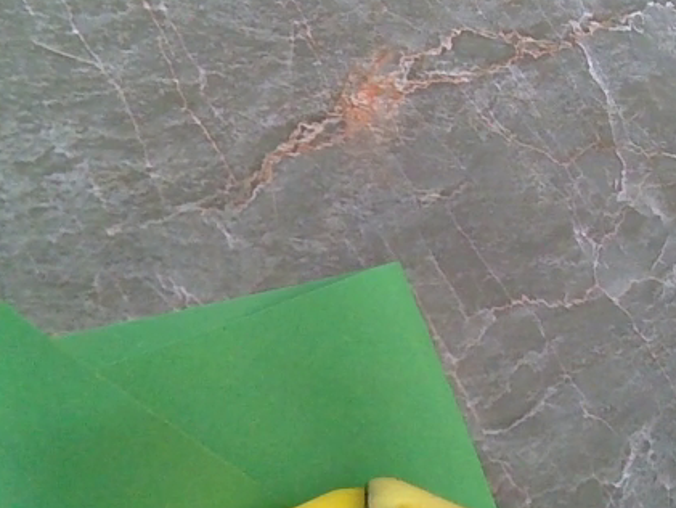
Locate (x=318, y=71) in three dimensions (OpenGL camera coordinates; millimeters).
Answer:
(-3, 33, -117)

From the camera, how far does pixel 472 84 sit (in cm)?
13.1

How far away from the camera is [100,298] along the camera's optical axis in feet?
0.299

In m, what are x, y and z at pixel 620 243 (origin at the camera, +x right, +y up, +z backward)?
(0.061, 0.002, -0.133)

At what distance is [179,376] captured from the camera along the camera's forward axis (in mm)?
87

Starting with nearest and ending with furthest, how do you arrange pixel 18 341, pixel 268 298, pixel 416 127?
pixel 18 341 < pixel 268 298 < pixel 416 127

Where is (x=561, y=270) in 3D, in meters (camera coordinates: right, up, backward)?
(0.045, -0.003, -0.125)

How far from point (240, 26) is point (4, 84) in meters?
0.040

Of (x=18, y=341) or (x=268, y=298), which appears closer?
(x=18, y=341)

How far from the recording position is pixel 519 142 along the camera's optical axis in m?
0.131

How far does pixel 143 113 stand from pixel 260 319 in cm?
3.8

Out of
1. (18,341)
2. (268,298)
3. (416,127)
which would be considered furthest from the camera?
(416,127)

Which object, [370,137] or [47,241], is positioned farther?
[370,137]

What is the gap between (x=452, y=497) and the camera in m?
0.100

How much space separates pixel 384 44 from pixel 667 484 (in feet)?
0.338

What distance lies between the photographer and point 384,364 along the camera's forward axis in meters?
0.101

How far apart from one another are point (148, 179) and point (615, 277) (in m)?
0.094

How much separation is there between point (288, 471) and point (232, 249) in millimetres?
35

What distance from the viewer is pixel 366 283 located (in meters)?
0.105

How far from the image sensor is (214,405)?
87mm

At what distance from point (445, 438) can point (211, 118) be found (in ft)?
0.215

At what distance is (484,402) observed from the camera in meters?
0.109
